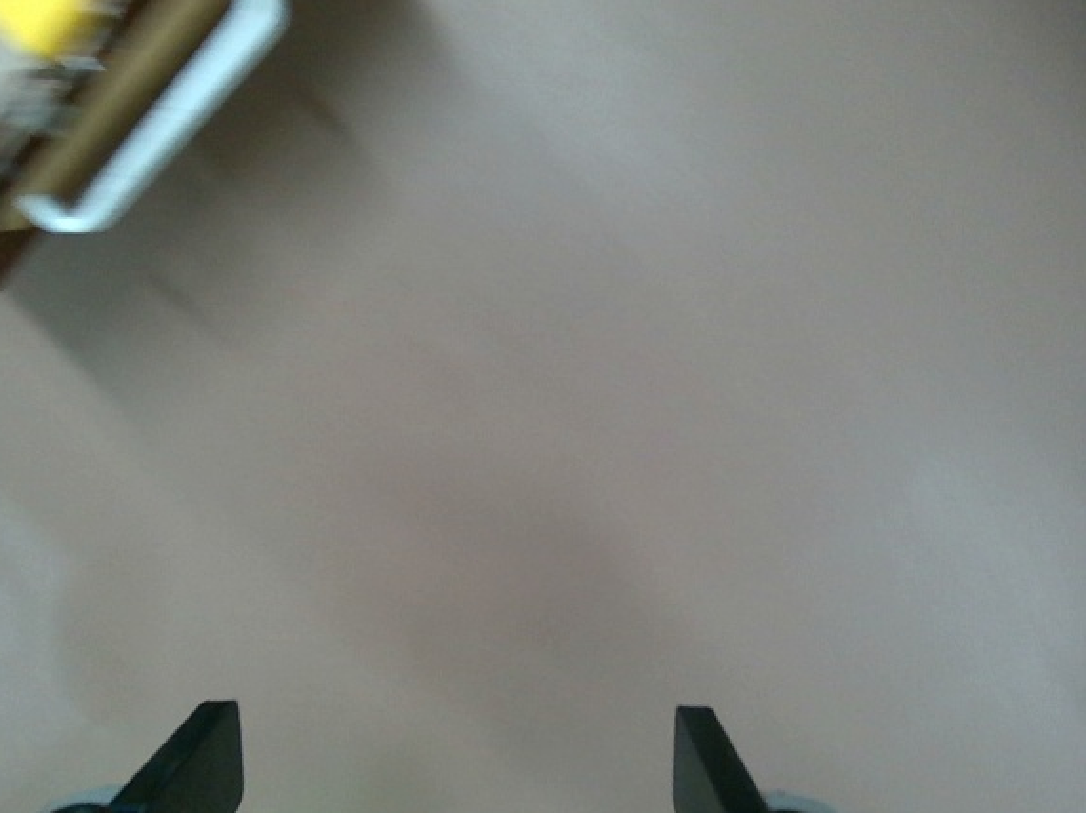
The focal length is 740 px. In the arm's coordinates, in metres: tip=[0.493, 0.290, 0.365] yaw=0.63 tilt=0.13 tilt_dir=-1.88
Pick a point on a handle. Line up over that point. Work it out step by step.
Handle: at (155, 120)
Spot straight below the gripper: (549, 439)
Error right in the picture: about -0.190 m
Error up in the picture: about 0.187 m
Picture right, in the arm's axes = (cos(yaw), sin(yaw)) = (cos(0.63), sin(0.63)) = (0.808, 0.589)
Picture up, in the arm's axes = (-sin(yaw), cos(yaw)) = (-0.589, 0.808)
Move = error right * picture right + error up * picture up = -0.190 * (0.808, 0.589) + 0.187 * (-0.589, 0.808) = (-0.264, 0.039) m
Target = tip + move = (0.493, 0.290) + (-0.264, 0.039) = (0.229, 0.329) m
Length of the move = sqrt((-0.264)^2 + 0.039^2) = 0.267 m
Lined up already (within 0.02 m)? 0.267 >= 0.02, so no
